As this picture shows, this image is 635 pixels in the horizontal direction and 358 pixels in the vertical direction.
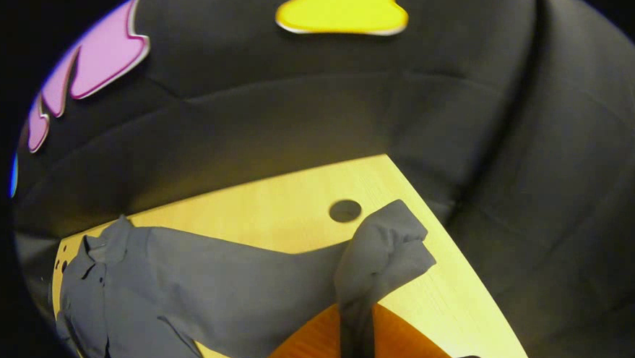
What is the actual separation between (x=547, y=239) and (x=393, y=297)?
39.6 centimetres

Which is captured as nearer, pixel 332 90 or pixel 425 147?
pixel 332 90

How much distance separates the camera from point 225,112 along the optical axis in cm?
29.4

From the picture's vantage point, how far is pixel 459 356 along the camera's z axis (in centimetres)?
12.7

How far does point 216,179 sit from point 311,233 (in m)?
0.230

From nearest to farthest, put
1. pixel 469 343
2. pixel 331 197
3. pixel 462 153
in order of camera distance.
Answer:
pixel 469 343 → pixel 331 197 → pixel 462 153

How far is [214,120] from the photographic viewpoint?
0.301 m

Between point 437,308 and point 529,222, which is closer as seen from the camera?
point 437,308

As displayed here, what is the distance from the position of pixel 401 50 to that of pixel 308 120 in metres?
0.180

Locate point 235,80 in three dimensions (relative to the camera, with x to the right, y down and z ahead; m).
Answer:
(-0.107, -0.141, 0.256)

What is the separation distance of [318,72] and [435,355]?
32.7cm

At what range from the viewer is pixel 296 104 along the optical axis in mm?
316

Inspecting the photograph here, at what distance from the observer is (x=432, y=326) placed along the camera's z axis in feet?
0.541

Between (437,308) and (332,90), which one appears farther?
(332,90)

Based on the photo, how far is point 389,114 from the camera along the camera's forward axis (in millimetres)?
365

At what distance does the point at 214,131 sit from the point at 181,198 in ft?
0.671

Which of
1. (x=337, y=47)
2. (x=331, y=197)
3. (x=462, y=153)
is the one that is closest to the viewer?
(x=337, y=47)

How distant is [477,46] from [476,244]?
50.0 centimetres

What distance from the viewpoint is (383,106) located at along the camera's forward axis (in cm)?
34.7

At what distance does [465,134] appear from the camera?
0.391 metres

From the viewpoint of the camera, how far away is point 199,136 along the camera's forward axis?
0.315 m

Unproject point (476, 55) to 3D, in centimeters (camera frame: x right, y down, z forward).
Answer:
(23.7, -24.0, 25.7)

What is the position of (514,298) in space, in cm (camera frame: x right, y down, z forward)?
(50.3, 34.1, 35.8)
